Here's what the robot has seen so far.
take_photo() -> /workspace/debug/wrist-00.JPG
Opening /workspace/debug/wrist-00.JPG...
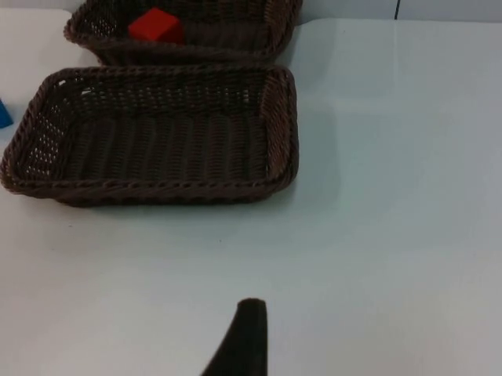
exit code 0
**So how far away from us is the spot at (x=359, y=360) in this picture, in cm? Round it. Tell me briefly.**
Maybe 39 cm.

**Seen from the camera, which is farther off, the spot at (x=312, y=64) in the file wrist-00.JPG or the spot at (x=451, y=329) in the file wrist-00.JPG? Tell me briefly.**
My answer is the spot at (x=312, y=64) in the file wrist-00.JPG.

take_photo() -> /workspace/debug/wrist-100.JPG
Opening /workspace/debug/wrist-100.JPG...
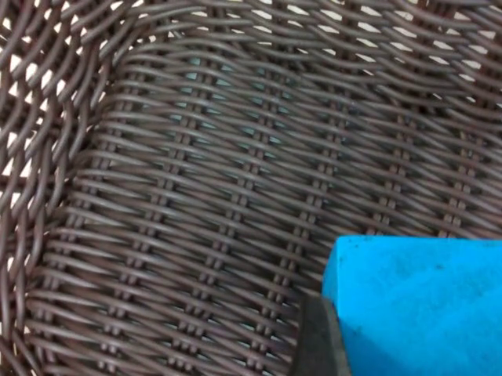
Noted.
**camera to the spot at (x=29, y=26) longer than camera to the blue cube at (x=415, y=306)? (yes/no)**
yes

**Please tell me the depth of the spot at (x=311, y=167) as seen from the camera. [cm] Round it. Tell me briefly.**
Approximately 16 cm.

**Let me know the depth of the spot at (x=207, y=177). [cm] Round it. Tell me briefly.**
Looks like 16 cm.

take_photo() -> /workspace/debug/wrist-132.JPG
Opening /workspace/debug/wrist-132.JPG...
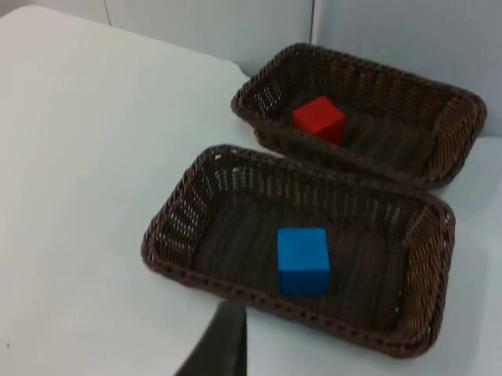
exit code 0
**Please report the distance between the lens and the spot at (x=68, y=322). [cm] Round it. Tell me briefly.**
That's 50 cm.

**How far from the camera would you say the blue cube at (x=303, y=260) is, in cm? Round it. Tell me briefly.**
47 cm from the camera.

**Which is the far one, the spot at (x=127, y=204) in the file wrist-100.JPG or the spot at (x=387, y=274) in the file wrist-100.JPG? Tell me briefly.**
I think the spot at (x=127, y=204) in the file wrist-100.JPG.

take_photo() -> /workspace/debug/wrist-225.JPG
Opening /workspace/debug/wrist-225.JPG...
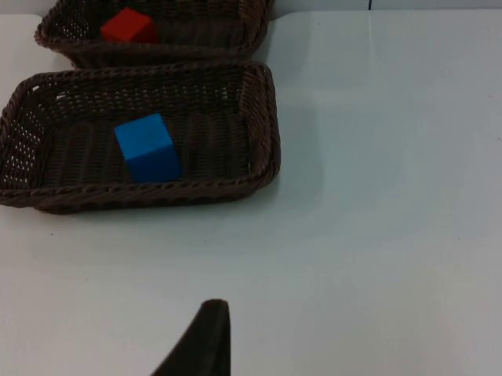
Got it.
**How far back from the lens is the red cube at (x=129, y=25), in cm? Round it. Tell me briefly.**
The camera is 61 cm from the red cube at (x=129, y=25).

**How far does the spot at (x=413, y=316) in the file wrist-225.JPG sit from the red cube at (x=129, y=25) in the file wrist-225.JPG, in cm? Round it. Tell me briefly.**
48 cm

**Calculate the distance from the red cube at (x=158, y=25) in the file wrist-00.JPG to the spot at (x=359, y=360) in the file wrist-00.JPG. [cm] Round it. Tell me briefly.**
Straight line: 47 cm.

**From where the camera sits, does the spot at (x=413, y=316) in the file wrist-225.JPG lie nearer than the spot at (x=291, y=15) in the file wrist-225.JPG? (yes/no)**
yes

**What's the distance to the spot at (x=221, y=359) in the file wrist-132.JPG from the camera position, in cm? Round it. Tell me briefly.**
About 9 cm from the camera.

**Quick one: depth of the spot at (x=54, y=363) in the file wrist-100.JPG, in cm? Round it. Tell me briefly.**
Around 16 cm.

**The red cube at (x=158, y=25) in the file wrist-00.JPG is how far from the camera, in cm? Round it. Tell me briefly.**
It's roughly 62 cm from the lens.

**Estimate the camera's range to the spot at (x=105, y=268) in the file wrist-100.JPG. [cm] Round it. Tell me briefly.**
16 cm or so.

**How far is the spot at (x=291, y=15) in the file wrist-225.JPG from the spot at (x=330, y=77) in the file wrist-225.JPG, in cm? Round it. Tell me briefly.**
approx 16 cm

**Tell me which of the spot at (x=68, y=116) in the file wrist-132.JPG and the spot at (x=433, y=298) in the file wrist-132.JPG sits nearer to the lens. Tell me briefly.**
Should be the spot at (x=433, y=298) in the file wrist-132.JPG.

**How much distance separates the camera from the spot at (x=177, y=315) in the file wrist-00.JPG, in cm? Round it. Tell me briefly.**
I'd estimate 43 cm.

